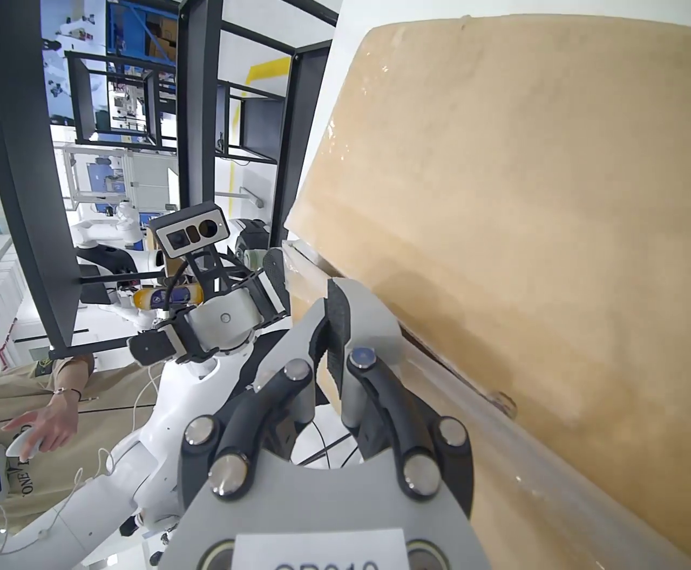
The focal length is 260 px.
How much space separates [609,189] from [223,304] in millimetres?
246

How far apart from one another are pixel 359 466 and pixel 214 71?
59.8cm

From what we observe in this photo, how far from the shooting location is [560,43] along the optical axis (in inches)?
2.80

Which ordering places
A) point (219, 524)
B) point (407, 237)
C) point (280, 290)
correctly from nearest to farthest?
point (219, 524) → point (407, 237) → point (280, 290)

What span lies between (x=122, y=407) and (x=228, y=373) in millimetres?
523

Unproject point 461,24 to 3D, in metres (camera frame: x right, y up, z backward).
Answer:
(0.051, 0.105, -0.094)

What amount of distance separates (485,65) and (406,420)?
125 millimetres

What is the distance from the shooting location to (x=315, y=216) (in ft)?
0.597

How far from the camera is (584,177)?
2.78 inches

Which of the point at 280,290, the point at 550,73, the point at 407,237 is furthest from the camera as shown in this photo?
the point at 280,290

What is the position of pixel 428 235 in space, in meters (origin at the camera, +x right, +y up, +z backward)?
(0.041, 0.021, -0.115)

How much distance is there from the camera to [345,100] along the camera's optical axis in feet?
0.492

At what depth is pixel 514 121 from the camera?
8.4 cm

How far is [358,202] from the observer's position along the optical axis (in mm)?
148

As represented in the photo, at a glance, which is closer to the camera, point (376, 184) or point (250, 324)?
point (376, 184)

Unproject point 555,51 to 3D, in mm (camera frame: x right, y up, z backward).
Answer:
(71, 75, -72)

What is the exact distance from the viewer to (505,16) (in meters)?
0.083

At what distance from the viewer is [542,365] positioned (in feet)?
0.276

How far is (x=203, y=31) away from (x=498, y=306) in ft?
2.050

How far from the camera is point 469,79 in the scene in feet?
0.307

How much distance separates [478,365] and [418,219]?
0.219 feet

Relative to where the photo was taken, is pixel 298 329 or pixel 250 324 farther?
pixel 250 324

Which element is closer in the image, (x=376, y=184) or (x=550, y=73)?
(x=550, y=73)
